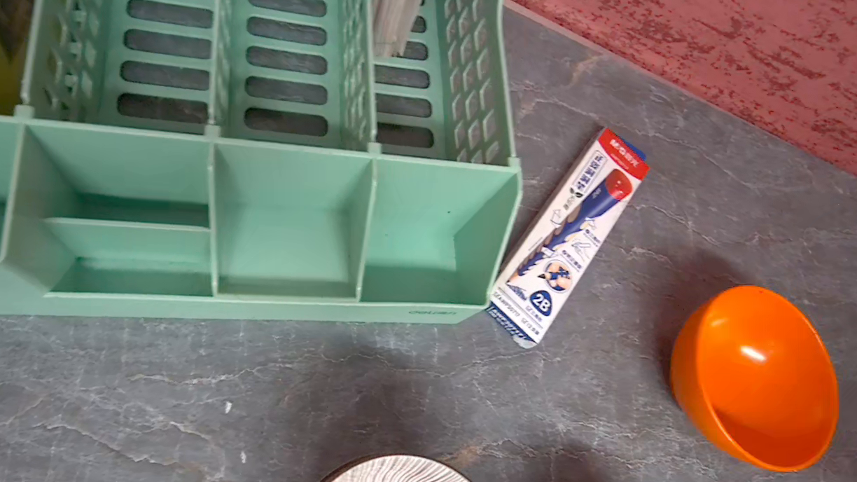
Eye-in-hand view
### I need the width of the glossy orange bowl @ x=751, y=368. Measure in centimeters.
11.9

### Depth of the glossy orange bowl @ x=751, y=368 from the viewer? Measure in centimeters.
34.6

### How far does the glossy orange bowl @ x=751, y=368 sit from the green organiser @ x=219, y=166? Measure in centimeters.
38.8

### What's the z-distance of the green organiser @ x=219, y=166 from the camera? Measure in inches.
9.1

